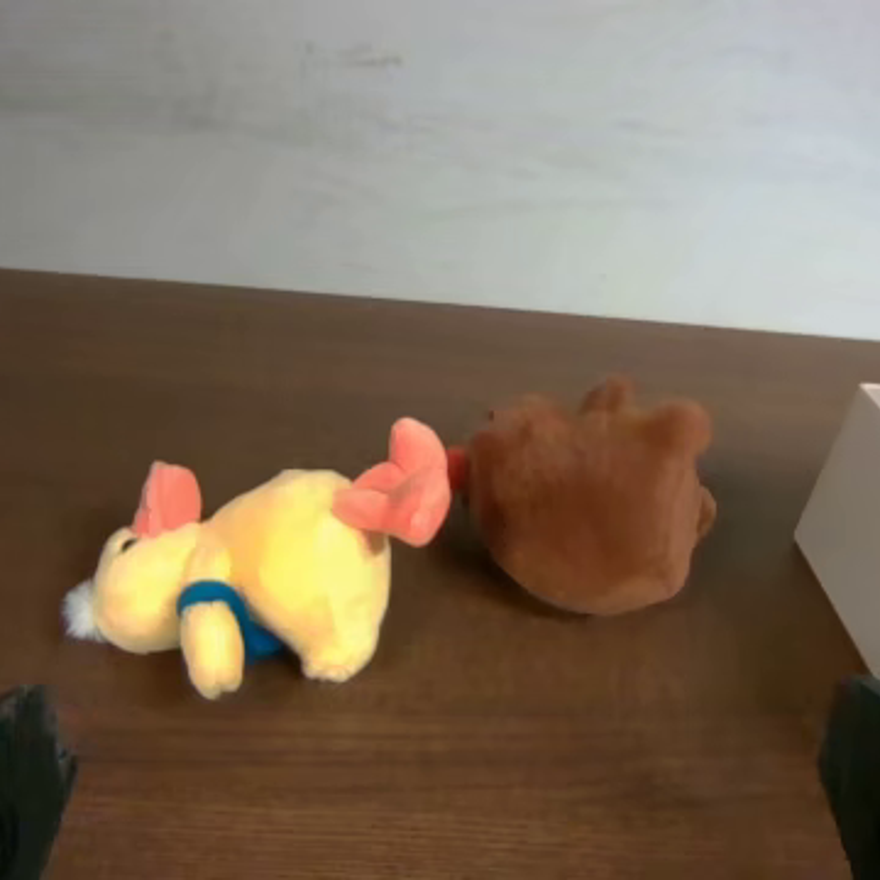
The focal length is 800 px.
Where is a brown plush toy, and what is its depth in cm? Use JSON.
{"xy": [578, 480], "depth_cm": 32.8}
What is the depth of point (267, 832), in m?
0.255
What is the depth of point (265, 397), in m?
0.487
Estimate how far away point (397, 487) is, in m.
0.297
